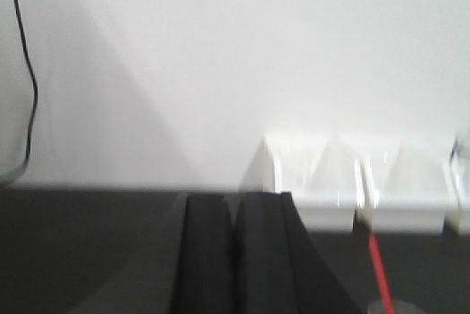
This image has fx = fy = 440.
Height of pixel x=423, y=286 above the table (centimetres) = 0.0
